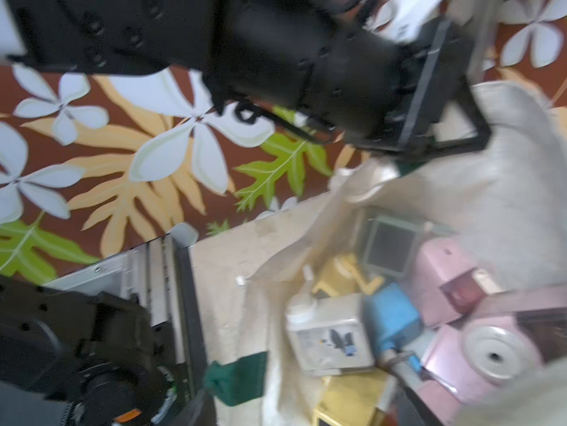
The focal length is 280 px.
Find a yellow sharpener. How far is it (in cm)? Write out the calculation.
Pixel: (350, 411)
Edges: (317, 404), (381, 424)
Apparent span = √((381 − 317)² + (424 − 404)²) = 67 px
Physical span ≈ 6.0 cm
Distance = focal length × physical span ÷ apparent span = 280 × 6.0 ÷ 67 = 25.1 cm
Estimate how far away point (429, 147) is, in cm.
20.4
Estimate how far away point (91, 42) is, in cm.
11.5
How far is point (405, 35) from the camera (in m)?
0.170
